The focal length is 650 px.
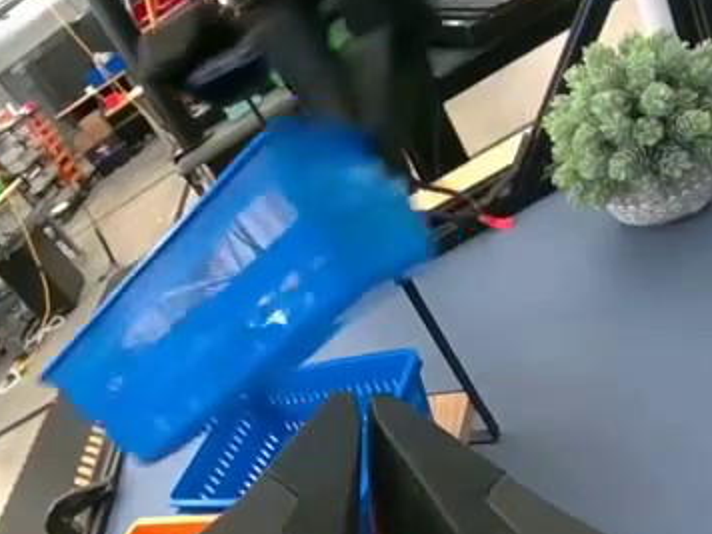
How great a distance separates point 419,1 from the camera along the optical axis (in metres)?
0.272

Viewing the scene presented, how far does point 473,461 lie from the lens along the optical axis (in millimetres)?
78

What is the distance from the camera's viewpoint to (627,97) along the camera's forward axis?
48.3 centimetres

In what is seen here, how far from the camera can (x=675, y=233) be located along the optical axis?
22.21 inches

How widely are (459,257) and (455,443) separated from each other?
638mm

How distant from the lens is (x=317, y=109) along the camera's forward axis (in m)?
0.272

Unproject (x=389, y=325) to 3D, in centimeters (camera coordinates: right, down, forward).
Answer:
(3.3, 6.2, 68.3)

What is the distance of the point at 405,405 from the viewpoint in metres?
0.099

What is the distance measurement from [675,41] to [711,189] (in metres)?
0.117

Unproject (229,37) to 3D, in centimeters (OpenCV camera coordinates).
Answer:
(-5.7, -10.2, 29.1)

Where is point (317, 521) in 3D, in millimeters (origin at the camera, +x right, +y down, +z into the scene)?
(-4, 25, 61)

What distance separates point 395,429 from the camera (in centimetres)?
8.8

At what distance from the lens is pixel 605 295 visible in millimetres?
547

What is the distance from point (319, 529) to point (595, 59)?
1.689 feet

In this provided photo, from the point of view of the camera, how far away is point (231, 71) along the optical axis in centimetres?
28.9
